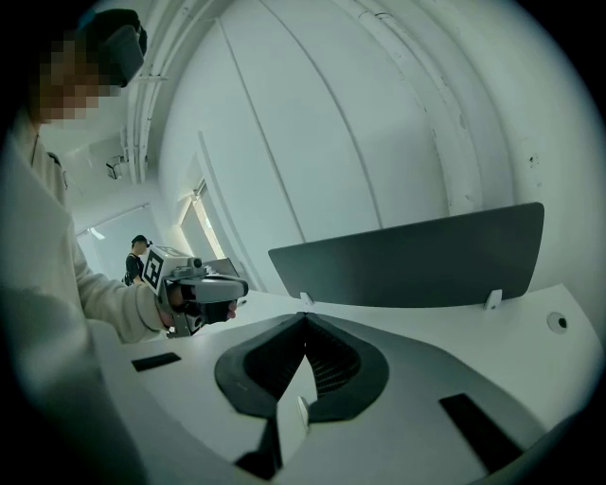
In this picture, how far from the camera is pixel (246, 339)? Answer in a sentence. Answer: In this image, the depth of pixel (246, 339) is roughly 65 mm.
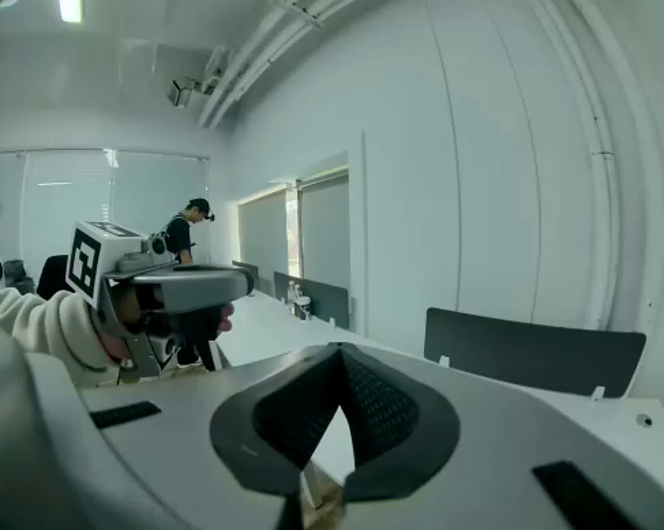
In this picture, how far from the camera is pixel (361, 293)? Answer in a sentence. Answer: In this image, the depth of pixel (361, 293) is roughly 1129 mm.
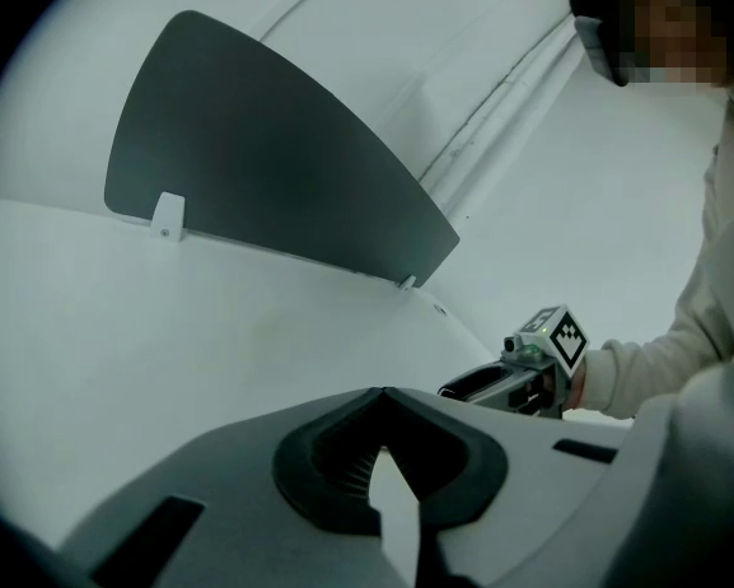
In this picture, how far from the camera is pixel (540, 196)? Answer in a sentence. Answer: In this image, the depth of pixel (540, 196) is roughly 573 mm.
